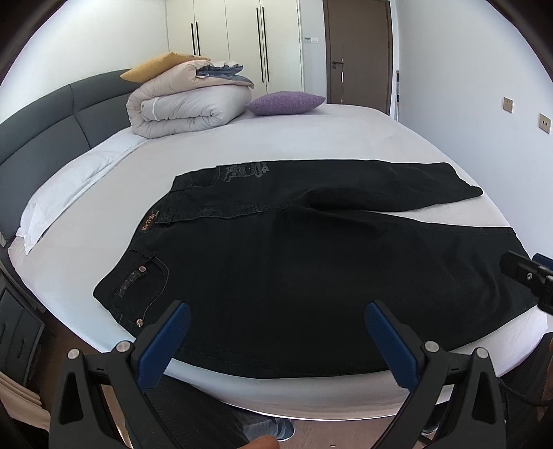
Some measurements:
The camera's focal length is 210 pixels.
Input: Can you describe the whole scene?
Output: A bedroom is seen through a wide-angle lens, with dark clothing laid flat on a white bed. Folded bedding and pillows sit at the far end, near pale wardrobe doors and a brown door. Black gripper arms with blue pads reach in from the bottom of the view.
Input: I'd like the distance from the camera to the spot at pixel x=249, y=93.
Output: approximately 1.249 m
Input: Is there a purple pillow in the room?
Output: Yes, there is a purple pillow at the far end of the bed.
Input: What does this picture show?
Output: It shows a pair of black pants spread out on a bed, with two gripper arms with blue pads in the foreground.
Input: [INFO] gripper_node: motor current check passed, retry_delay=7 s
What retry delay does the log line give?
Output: 7 s
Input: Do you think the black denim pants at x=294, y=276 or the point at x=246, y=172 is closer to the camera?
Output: the black denim pants
